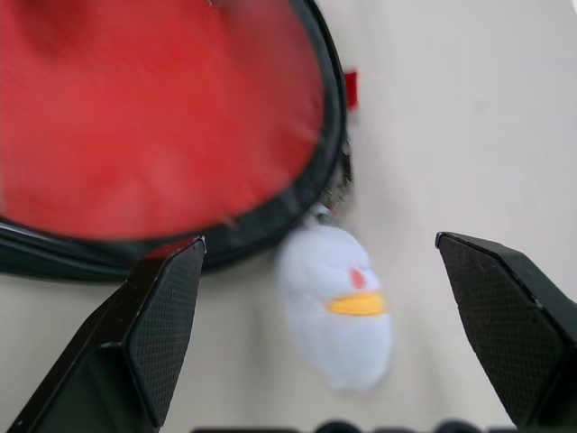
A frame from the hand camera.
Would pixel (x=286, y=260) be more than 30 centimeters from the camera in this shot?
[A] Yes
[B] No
B
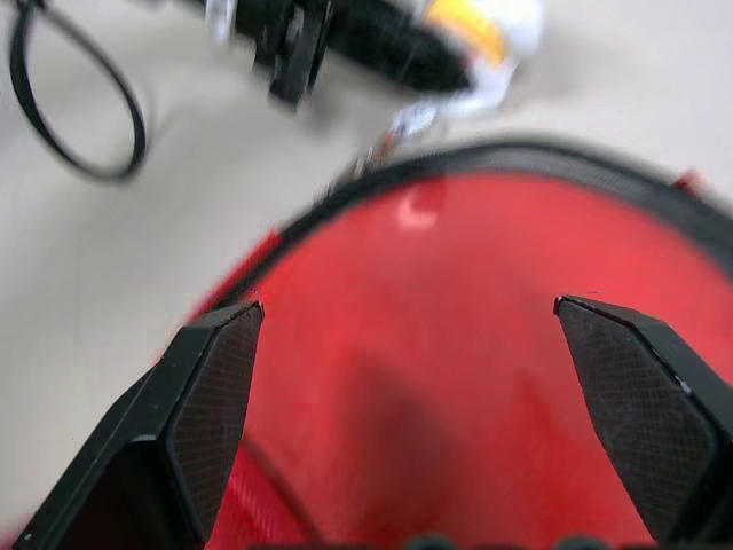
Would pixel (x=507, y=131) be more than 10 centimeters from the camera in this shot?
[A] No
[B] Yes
B
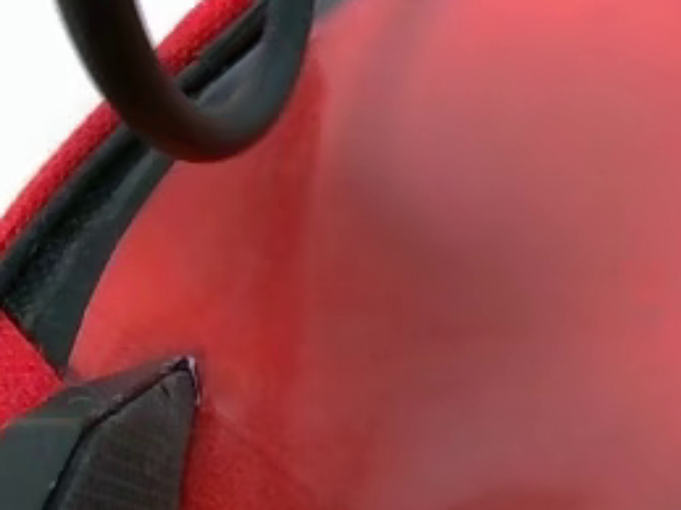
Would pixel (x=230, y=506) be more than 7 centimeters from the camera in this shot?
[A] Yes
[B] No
A
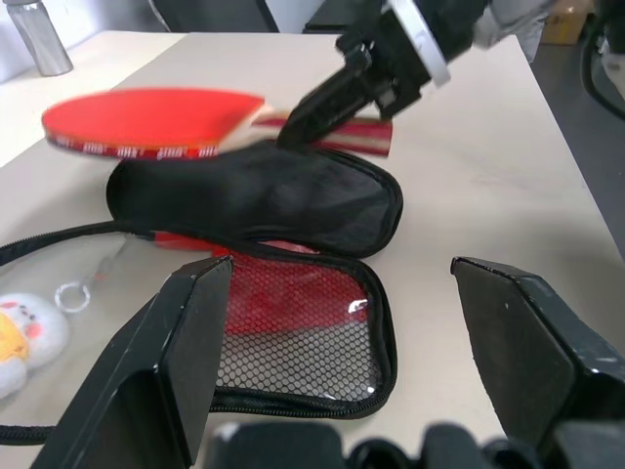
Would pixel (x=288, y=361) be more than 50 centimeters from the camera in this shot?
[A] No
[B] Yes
A
